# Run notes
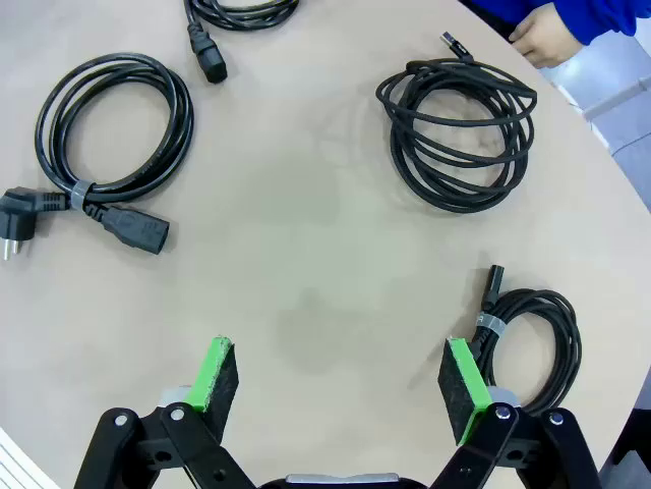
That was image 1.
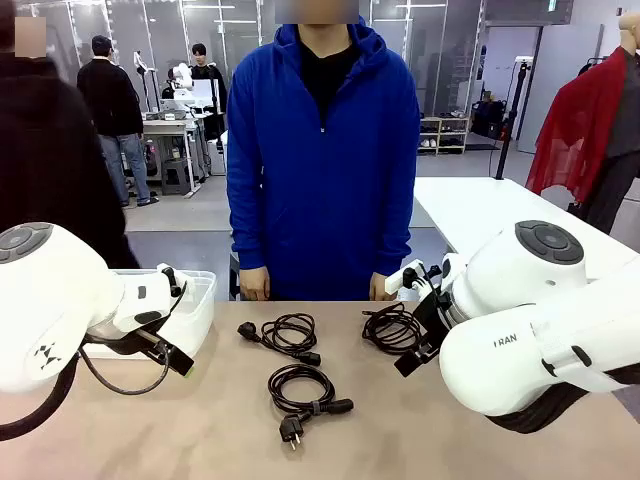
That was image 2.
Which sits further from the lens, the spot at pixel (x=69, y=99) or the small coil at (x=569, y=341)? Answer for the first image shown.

the small coil at (x=569, y=341)

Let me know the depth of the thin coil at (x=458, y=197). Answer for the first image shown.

26.9 cm

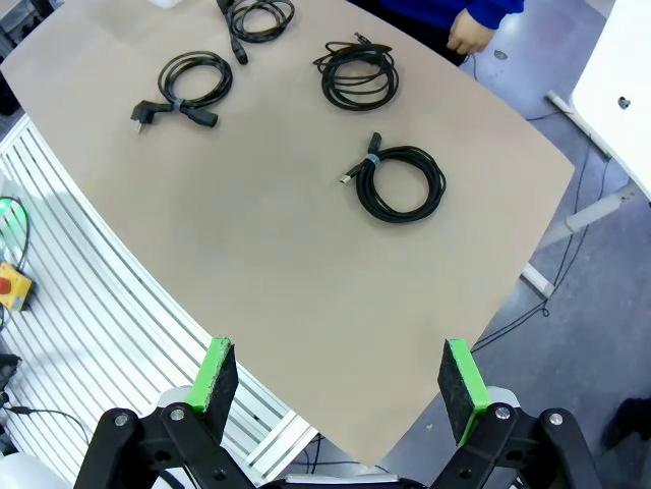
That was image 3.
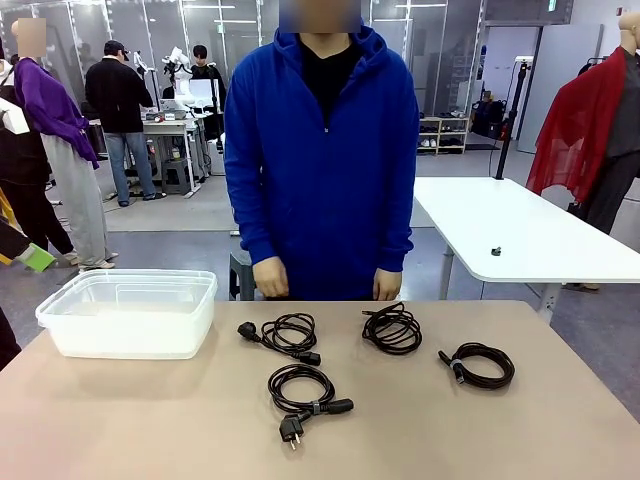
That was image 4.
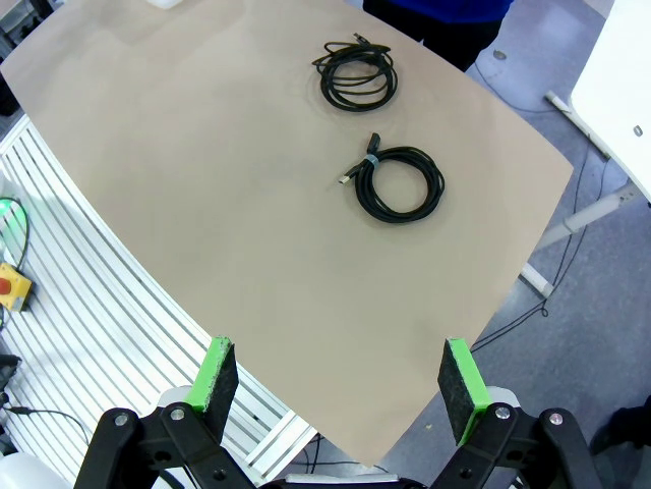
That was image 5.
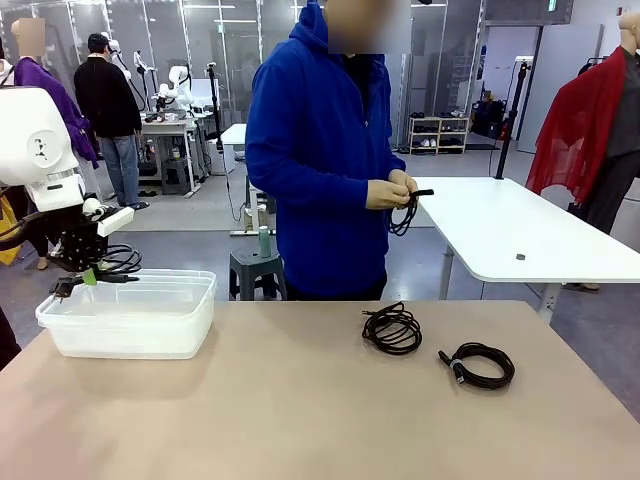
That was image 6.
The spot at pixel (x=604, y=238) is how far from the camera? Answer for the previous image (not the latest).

151.1 cm

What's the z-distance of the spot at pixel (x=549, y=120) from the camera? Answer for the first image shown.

31.2 cm

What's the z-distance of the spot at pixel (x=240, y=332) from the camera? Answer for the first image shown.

24.1 cm

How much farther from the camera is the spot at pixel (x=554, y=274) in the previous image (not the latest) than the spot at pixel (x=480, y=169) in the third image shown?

92.7 cm

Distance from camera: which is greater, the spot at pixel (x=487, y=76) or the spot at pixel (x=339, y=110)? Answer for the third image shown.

the spot at pixel (x=487, y=76)

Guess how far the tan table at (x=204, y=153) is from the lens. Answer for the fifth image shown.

52.2 cm

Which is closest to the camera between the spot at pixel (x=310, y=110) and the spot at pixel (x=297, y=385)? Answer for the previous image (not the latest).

the spot at pixel (x=297, y=385)

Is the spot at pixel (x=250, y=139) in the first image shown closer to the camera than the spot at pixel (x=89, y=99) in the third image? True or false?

true

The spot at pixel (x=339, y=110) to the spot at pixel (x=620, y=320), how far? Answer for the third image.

180.6 cm

